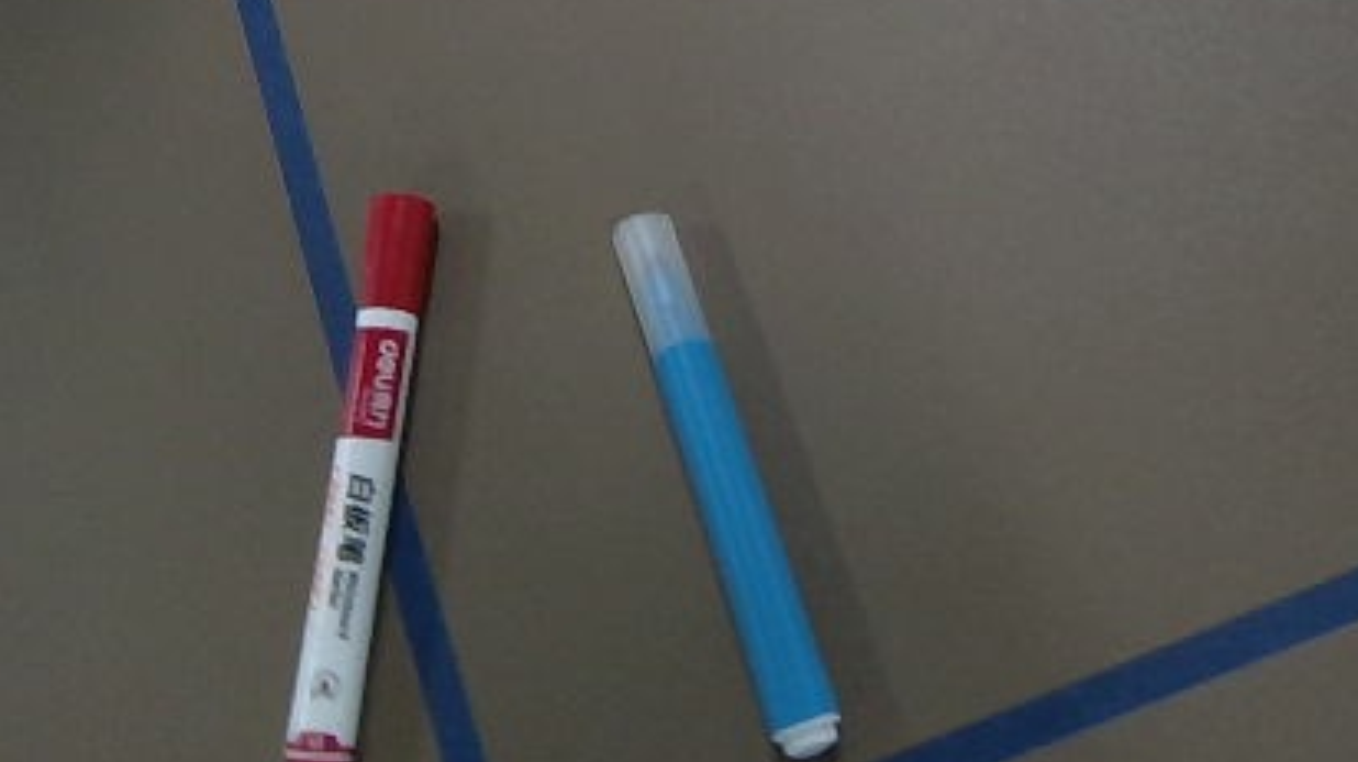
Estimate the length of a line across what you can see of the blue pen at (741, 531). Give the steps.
Physical span: about 13.4 cm
Edges: (636, 215), (816, 756)
Apparent span = sqrt((816 - 636)^2 + (756 - 215)^2) = 570 px
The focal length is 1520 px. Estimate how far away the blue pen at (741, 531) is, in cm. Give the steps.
Depth = focal length * physical span / apparent span = 1520 * 13.4 / 570 = 35.7 cm
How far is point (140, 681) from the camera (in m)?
0.380
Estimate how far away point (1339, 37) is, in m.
0.368
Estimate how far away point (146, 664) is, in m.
0.382
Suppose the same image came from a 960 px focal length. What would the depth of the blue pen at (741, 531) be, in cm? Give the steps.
Depth = focal length * physical span / apparent span = 960 * 13.4 / 570 = 22.6 cm
